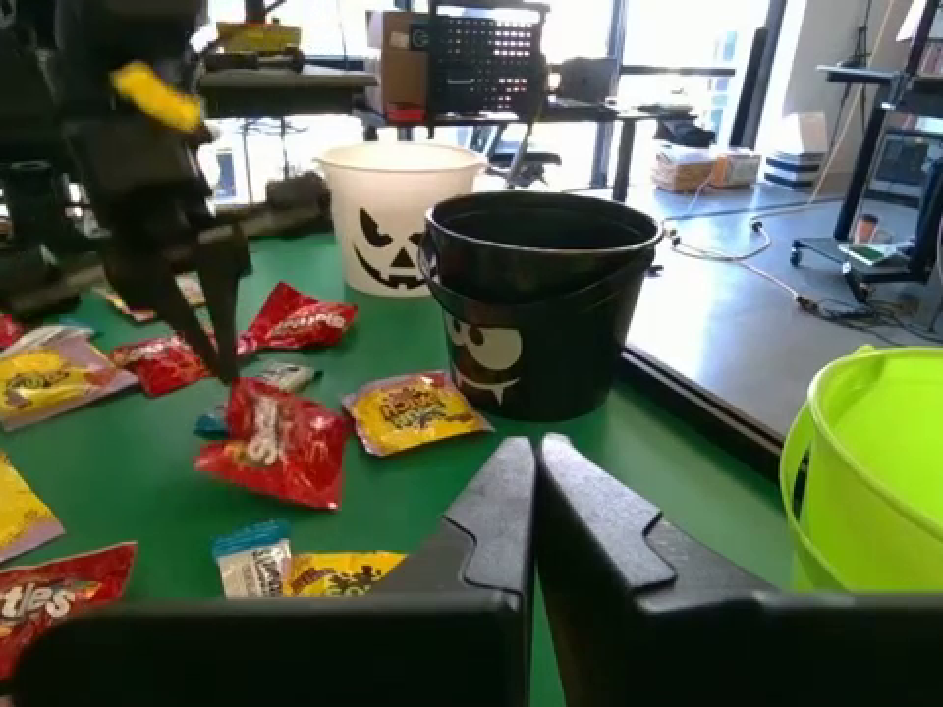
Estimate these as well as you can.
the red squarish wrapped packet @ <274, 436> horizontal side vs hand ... left
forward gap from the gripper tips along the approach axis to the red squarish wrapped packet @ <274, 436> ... 203 millimeters
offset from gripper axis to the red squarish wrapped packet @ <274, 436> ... left 119 millimeters; down 101 millimeters
